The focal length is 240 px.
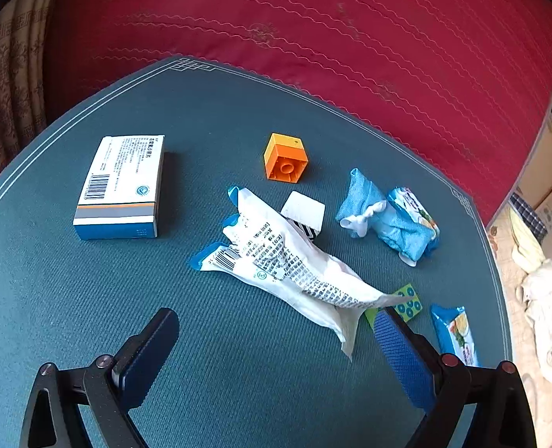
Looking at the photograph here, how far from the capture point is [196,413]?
0.340ft

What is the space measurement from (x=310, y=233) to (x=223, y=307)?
8.4 centimetres

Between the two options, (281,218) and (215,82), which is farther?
(215,82)

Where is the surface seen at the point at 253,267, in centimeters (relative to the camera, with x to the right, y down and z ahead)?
(-1.3, 2.6, 14.3)

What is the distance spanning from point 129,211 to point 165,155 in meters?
0.091

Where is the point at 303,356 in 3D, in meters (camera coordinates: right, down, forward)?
(0.019, 0.090, 0.147)

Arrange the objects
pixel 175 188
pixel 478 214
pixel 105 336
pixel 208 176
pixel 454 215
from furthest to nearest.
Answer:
1. pixel 478 214
2. pixel 454 215
3. pixel 208 176
4. pixel 175 188
5. pixel 105 336

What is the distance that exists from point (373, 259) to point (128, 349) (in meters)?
0.217

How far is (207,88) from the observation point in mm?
321

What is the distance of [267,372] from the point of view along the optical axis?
134 millimetres

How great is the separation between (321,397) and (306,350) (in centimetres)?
3.7

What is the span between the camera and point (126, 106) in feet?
0.794

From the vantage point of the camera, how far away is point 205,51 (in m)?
0.441

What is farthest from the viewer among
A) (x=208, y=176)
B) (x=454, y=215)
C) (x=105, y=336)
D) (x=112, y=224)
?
(x=454, y=215)

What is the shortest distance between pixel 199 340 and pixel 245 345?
0.030 meters

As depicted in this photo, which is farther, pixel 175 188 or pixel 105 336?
pixel 175 188

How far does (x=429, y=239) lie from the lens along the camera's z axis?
0.209 meters

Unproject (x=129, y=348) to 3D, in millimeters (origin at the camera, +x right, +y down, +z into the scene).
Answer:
(-55, 45, 69)

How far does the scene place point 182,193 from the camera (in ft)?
0.636

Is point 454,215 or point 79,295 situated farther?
point 454,215

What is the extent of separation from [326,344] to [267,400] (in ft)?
0.197

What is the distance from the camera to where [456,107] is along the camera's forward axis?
0.453m

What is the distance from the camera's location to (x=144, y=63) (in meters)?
0.446
